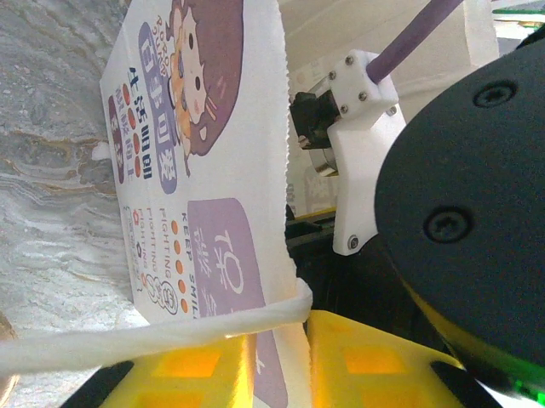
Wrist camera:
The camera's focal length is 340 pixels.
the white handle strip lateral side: Left.
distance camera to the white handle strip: 2.5 inches.
